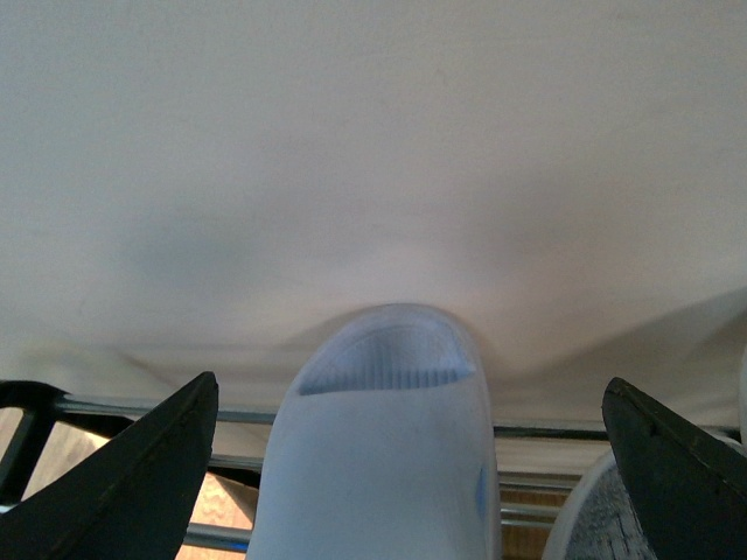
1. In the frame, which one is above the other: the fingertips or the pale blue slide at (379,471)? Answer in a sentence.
The fingertips appear above the pale blue slide at (379,471) in the frame.
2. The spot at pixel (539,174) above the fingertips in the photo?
Yes.
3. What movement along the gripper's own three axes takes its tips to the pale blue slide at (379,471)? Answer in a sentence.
My fingers reach the pale blue slide at (379,471) once I move 6 millimetres to the left, 60 millimetres down and 26 millimetres forward.
